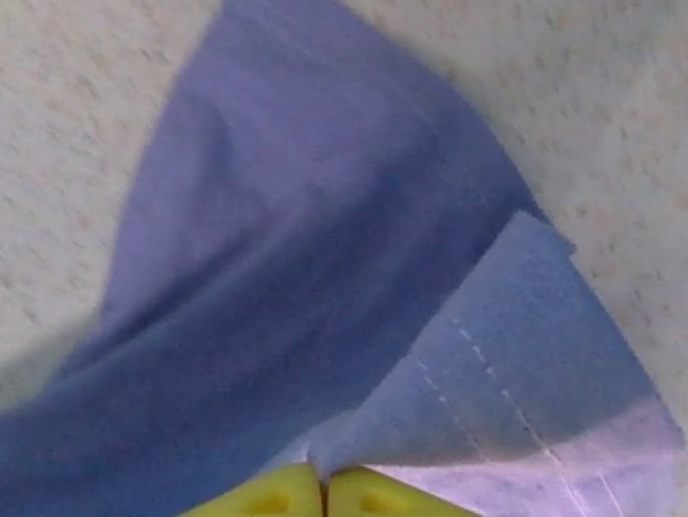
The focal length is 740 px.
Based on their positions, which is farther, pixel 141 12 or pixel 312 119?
pixel 141 12

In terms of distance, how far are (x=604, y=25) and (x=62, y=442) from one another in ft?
0.78

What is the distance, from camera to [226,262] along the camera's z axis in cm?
26.3

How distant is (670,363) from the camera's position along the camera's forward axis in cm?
21.8

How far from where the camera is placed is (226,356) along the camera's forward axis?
0.26 meters

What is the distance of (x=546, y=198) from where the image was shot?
23.3 centimetres

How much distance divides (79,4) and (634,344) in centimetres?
24.5

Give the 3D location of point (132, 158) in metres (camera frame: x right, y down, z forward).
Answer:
(-0.082, -0.039, 0.281)

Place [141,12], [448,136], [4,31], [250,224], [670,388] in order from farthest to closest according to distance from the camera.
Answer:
[4,31]
[141,12]
[250,224]
[448,136]
[670,388]

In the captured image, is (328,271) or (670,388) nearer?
(670,388)

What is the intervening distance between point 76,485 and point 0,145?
0.14 metres

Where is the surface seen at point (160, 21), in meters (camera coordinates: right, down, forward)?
(-0.072, -0.093, 0.282)

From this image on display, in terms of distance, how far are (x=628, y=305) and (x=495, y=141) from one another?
0.213 ft

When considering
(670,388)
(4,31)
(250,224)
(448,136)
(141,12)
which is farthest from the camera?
(4,31)

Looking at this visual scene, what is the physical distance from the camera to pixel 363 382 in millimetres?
246

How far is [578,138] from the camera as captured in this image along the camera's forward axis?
23.1 centimetres

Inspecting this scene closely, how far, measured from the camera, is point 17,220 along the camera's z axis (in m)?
0.29

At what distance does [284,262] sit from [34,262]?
11.0cm

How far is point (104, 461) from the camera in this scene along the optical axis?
0.27 meters

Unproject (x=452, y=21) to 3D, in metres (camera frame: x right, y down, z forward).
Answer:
(0.036, -0.080, 0.246)

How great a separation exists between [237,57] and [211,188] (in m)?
0.05

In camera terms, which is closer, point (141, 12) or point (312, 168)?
point (312, 168)

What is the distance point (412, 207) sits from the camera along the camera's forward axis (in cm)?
24.3
